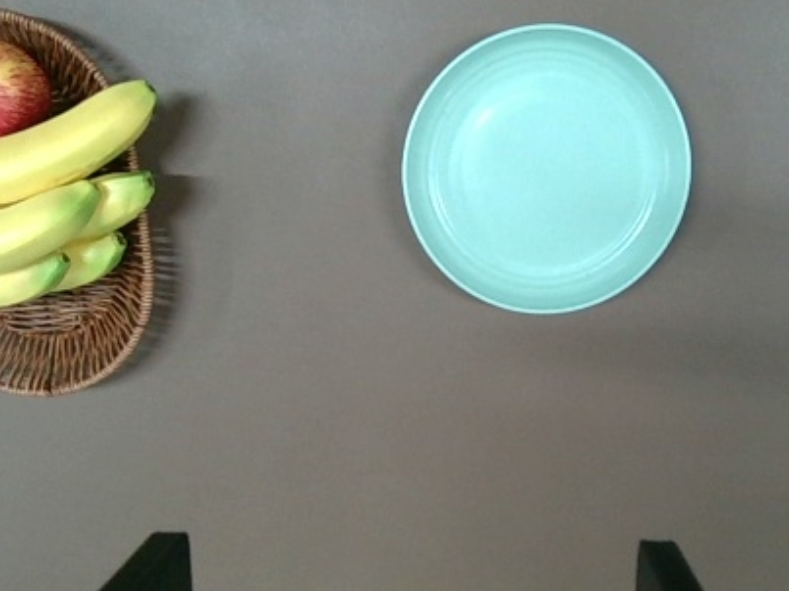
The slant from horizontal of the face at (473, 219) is 8 deg.
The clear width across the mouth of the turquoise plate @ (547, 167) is 0.190 meters.
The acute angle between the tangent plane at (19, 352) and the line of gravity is 57 deg.
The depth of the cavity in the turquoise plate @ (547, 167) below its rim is 0.016 meters.
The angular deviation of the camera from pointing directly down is 16 deg.
